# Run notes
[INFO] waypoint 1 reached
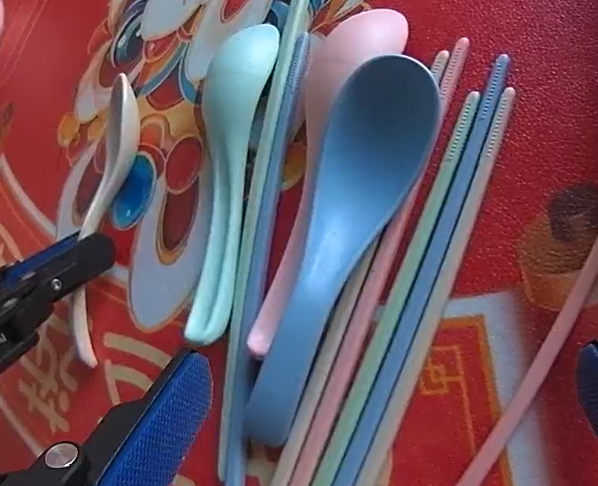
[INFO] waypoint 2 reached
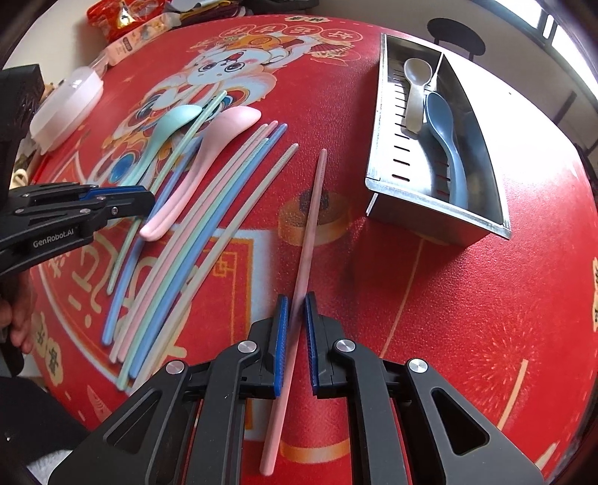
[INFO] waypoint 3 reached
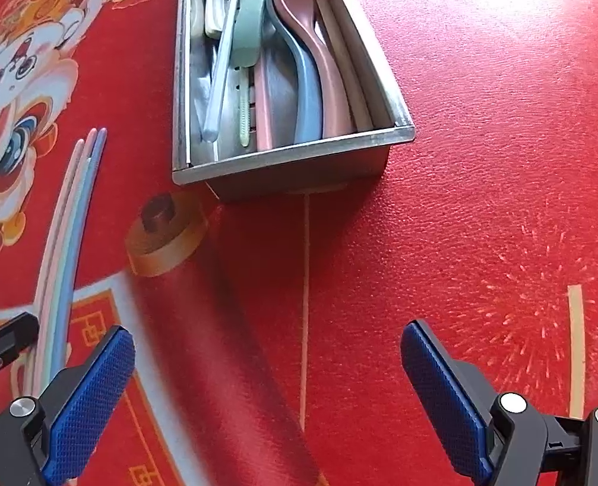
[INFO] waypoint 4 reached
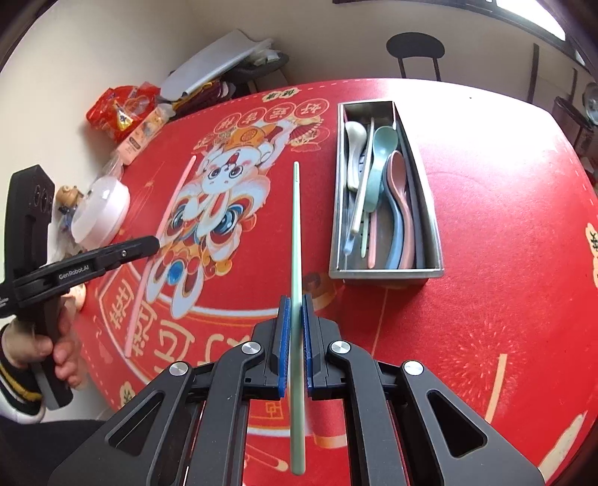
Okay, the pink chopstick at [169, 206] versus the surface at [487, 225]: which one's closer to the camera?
The surface at [487, 225] is closer.
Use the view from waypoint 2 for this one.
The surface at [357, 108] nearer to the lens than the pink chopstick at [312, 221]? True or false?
False
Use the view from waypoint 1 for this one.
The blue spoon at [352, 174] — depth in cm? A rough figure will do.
The blue spoon at [352, 174] sits about 16 cm away.
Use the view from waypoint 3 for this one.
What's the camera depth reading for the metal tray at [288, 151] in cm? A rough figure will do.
I'd say 14 cm.
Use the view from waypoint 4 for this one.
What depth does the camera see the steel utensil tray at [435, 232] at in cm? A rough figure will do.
It's about 17 cm away.
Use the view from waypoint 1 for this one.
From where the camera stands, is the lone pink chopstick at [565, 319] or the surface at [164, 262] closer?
That would be the lone pink chopstick at [565, 319].
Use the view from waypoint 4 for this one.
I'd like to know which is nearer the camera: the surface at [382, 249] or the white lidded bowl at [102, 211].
Looks like the surface at [382, 249].
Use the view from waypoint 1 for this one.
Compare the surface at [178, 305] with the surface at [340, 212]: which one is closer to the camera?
The surface at [340, 212] is closer.
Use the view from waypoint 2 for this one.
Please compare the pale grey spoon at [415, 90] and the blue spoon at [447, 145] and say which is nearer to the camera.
The blue spoon, it seems.
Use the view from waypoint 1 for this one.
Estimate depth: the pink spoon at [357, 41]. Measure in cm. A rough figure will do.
About 17 cm.
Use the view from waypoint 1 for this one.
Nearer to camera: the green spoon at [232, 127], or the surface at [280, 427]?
The surface at [280, 427] is in front.
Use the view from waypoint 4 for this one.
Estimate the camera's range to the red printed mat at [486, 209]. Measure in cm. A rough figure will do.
Looks like 20 cm.
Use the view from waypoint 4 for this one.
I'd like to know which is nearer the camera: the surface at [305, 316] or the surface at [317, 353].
The surface at [317, 353] is closer to the camera.
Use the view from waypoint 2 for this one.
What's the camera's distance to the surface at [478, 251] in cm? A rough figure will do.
13 cm from the camera.
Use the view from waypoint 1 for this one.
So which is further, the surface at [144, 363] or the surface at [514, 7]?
The surface at [144, 363] is further.
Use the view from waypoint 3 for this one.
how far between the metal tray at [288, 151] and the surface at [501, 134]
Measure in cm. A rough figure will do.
~12 cm
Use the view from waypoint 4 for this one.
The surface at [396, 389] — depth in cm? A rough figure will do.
It's roughly 6 cm from the lens.
